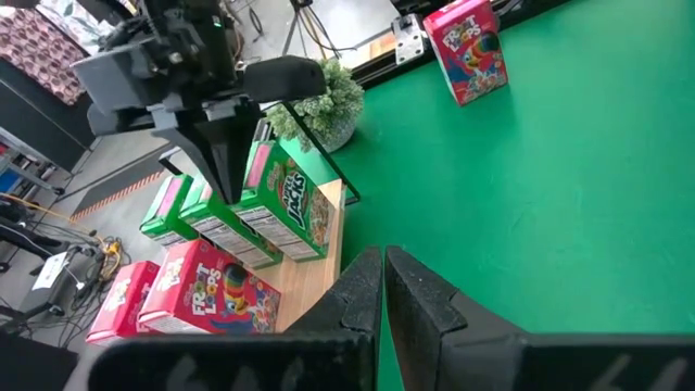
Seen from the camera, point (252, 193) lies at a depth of 12.5 inches.
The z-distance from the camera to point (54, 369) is 75.6 inches.
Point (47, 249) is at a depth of 108.2 inches.
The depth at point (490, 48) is 17.2 inches.
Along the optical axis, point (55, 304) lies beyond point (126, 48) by 88.2 inches.
